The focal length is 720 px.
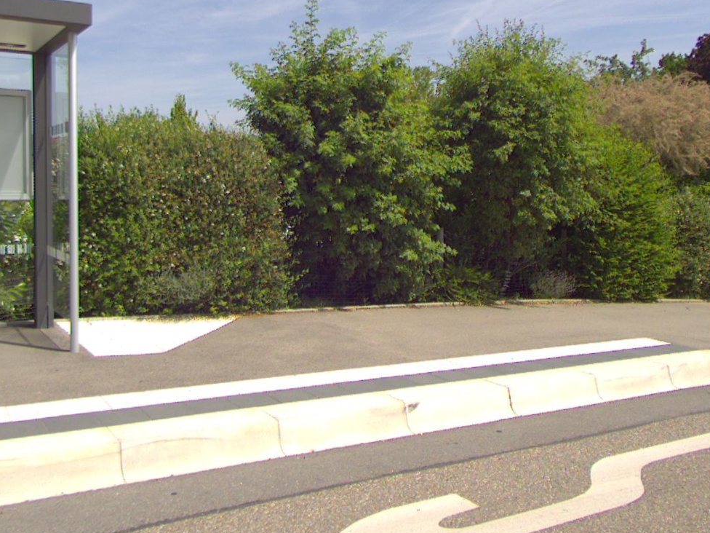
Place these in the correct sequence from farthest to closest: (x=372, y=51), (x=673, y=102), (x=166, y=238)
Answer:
(x=673, y=102)
(x=372, y=51)
(x=166, y=238)

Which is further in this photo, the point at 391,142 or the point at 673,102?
the point at 673,102

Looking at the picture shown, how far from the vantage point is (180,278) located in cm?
751

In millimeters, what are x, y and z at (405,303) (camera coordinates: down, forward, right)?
(442, 9147, 616)

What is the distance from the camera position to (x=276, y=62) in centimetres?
940

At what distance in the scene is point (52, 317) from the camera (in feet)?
22.5

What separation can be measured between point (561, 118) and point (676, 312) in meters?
3.00

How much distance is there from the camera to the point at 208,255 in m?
7.69

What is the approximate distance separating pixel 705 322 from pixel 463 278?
118 inches

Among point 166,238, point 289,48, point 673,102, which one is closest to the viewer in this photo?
point 166,238

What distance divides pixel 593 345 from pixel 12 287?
5947 millimetres

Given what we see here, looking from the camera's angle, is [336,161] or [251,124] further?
[251,124]

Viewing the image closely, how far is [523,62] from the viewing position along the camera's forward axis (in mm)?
10748

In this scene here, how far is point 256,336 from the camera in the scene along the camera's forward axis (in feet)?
21.8

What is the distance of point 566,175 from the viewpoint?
1014 centimetres

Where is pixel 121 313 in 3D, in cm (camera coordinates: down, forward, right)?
(46, 727, -242)

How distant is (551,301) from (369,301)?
105 inches

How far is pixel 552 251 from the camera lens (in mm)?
11883

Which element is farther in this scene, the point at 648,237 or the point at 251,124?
the point at 648,237

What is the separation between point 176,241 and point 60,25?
283 cm

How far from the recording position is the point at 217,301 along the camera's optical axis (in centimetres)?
787

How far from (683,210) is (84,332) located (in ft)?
34.5

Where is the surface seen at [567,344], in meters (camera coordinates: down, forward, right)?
(0.70, 7.08, 2.00)
